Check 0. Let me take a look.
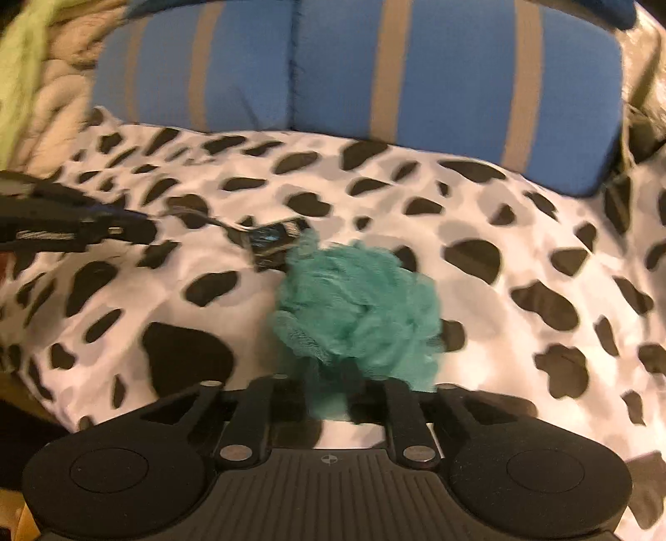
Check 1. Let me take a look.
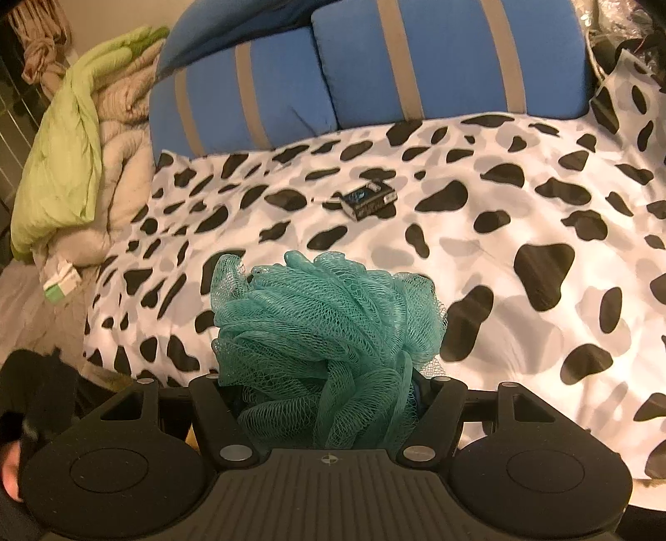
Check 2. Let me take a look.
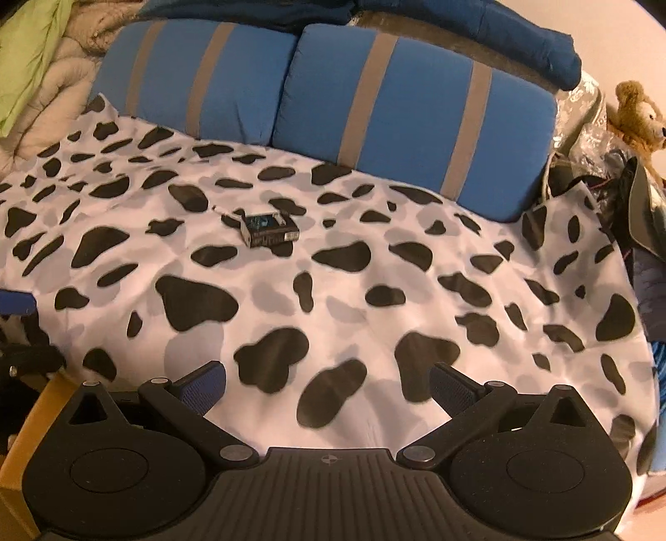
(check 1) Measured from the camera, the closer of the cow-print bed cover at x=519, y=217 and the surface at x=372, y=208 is the cow-print bed cover at x=519, y=217.
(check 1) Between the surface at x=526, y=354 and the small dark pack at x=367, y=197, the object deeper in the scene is the small dark pack at x=367, y=197.
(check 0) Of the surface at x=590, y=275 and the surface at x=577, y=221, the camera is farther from the surface at x=577, y=221.
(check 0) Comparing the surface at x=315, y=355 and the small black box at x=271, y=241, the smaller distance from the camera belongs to the surface at x=315, y=355.
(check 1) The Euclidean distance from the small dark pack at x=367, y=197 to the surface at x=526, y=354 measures 29.9 centimeters.
